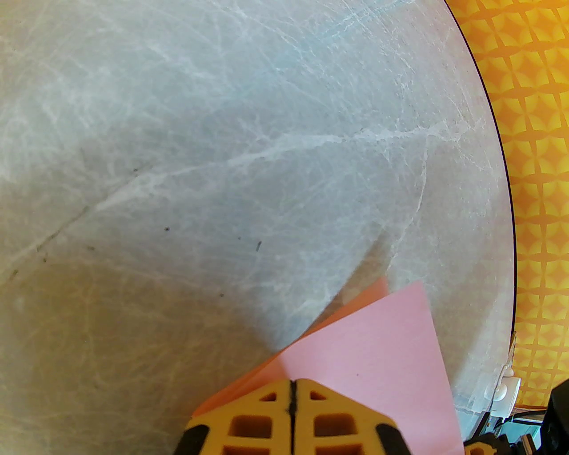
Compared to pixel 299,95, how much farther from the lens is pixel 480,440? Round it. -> Estimated 3 cm.
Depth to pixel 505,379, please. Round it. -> It's about 38 cm away.
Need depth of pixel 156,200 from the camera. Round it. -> 7 cm or so.
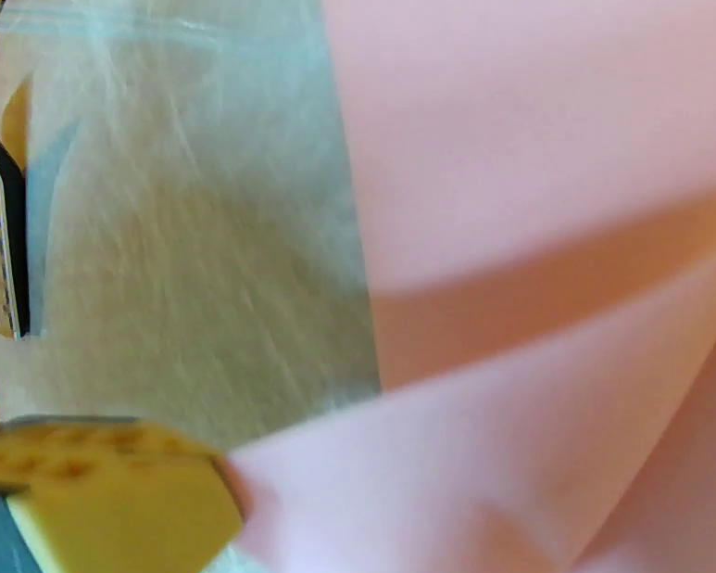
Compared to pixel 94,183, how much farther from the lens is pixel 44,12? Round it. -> Estimated 11 cm.
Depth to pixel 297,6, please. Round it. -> It's about 16 cm away.
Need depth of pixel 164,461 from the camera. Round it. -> 11 cm or so.
